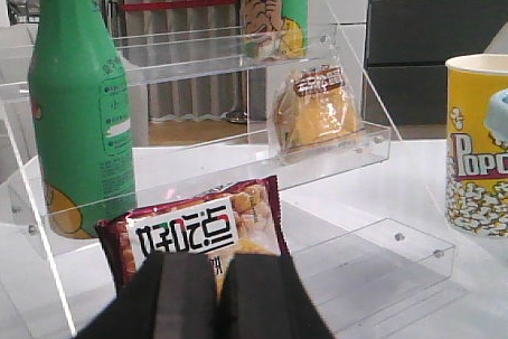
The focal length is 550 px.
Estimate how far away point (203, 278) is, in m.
0.106
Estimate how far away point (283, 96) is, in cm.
50.9
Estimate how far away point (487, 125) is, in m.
0.370
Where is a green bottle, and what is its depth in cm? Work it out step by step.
Position in the image: (77, 74)
Edges: (30, 85), (124, 73)
Size in the image = √((124 − 30)² + (85 − 73)²) = 95 px
Real size ≈ 6.2 cm
Depth = focal length × real size ÷ size in the image = 550 × 6.2 ÷ 95 = 35.9 cm
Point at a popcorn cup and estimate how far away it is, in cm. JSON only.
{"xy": [480, 159], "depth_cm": 56.2}
